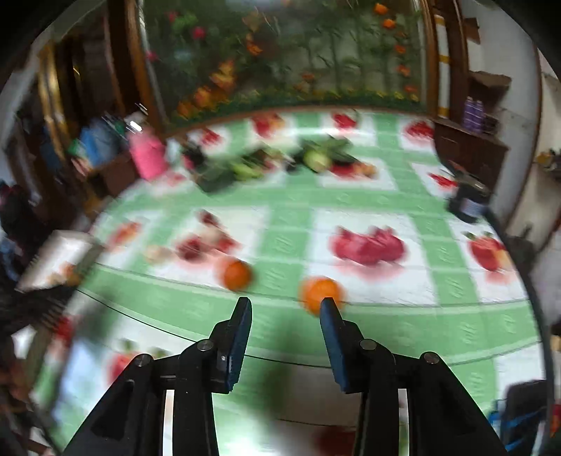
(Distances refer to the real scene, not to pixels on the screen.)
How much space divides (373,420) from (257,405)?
12.0 cm

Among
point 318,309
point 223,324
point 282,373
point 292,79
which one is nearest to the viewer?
point 223,324

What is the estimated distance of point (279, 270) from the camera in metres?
0.223

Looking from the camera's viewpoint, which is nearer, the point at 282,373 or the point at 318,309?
the point at 282,373

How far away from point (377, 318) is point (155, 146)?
0.582m

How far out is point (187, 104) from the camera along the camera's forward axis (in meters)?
1.073

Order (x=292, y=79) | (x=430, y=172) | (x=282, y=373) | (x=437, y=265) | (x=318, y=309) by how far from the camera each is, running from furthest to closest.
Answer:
(x=292, y=79) > (x=430, y=172) > (x=437, y=265) > (x=318, y=309) > (x=282, y=373)

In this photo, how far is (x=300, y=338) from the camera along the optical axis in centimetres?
16.9

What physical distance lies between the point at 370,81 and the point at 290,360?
4.592 ft

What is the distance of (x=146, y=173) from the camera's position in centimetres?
46.9

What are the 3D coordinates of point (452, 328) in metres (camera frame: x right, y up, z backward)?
(0.156, -0.072, -0.143)

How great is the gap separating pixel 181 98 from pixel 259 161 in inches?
48.29

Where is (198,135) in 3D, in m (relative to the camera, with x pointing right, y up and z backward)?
(-0.254, 0.347, -0.557)

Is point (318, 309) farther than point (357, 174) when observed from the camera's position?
No

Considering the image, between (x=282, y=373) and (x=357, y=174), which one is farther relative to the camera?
(x=357, y=174)

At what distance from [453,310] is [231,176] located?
1.217 feet

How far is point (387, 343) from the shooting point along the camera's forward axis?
15.1 centimetres

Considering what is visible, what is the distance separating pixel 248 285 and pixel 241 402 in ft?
0.348

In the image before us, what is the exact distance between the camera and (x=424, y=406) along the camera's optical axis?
42 millimetres

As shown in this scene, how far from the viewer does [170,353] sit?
0.539 feet

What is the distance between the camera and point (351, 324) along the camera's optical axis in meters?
0.092

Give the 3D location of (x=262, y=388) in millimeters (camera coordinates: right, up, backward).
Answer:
(-15, -105, -140)

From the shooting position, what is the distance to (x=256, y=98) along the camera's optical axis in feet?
3.493
